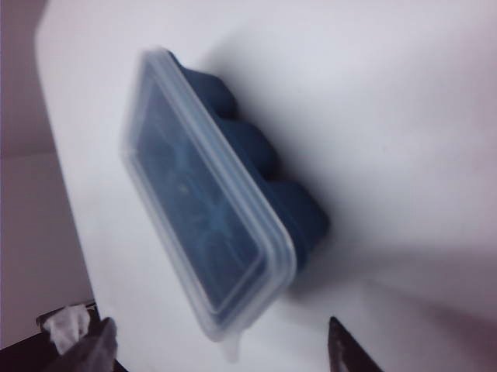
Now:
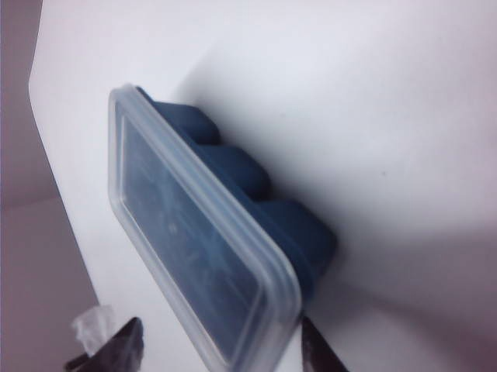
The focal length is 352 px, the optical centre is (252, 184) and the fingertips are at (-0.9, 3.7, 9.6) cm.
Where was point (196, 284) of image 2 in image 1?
[197, 242]
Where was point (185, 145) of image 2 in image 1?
[208, 115]
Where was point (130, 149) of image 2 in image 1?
[151, 108]
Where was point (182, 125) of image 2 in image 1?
[207, 96]
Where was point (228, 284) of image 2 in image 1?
[227, 246]
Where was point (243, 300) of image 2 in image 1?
[239, 262]
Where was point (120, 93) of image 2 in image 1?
[151, 54]
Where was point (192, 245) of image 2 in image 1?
[199, 207]
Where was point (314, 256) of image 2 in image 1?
[311, 235]
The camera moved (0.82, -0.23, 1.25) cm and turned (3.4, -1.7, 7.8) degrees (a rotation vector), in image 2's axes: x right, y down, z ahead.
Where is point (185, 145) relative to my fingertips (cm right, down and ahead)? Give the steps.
In image 1: (208, 115)
Lens distortion: small
Without the rotation = (208, 115) rotated by (-3.4, 1.7, -7.8) degrees = (211, 142)
Shift in x = 211 − 185 = 26 px
Pixels from centre = 211 − 252 = -41 px
Depth = (focal length × move right − pixels from centre × move ahead) ÷ shift = (352 × 0.82 − (-41) × 1.25) ÷ 26 = (288.64 − (-51.25)) ÷ 26 = 339.89 ÷ 26 = 13.1 cm
Right of the camera = (x − centre x) × depth ÷ focal length = (185 − 252) × 13.1 ÷ 352 = -2.5 cm
Down from the camera = (y − centre y) × depth ÷ focal length = (145 − 184) × 13.1 ÷ 352 = -1.5 cm
From the fingertips = (right, down, depth) − fingertips = (-2.5, -1.5, 13.1) − (-0.9, 3.7, 9.6) = (-1.6, -5.2, 3.5) cm
Between the fingers? no
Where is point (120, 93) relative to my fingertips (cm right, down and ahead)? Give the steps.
In image 1: (151, 54)
Lens distortion: small
Without the rotation = (151, 54) rotated by (-3.4, 1.7, -7.8) degrees = (149, 92)
Shift in x = 149 − 120 = 29 px
Pixels from centre = 149 − 252 = -103 px
Depth = (focal length × move right − pixels from centre × move ahead) ÷ shift = (352 × 0.82 − (-103) × 1.25) ÷ 29 = (288.64 − (-128.75)) ÷ 29 = 417.39 ÷ 29 = 14.4 cm
Right of the camera = (x − centre x) × depth ÷ focal length = (120 − 252) × 14.4 ÷ 352 = -5.4 cm
Down from the camera = (y − centre y) × depth ÷ focal length = (93 − 184) × 14.4 ÷ 352 = -3.7 cm
From the fingertips = (right, down, depth) − fingertips = (-5.4, -3.7, 14.4) − (-0.9, 3.7, 9.6) = (-4.5, -7.4, 4.8) cm
Between the fingers? no
